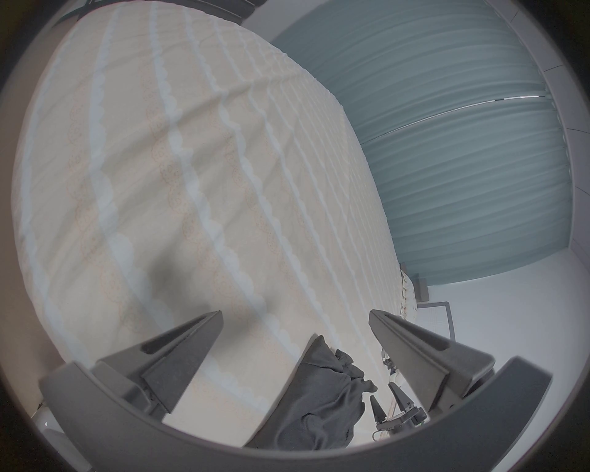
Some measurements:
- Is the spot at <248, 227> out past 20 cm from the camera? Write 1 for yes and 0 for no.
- 0
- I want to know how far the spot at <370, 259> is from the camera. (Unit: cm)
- 51.7 cm
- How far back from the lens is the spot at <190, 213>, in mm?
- 123 mm
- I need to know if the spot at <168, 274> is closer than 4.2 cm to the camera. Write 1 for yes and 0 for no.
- 0
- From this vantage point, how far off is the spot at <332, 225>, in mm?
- 329 mm
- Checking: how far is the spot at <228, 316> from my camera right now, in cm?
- 13.0 cm
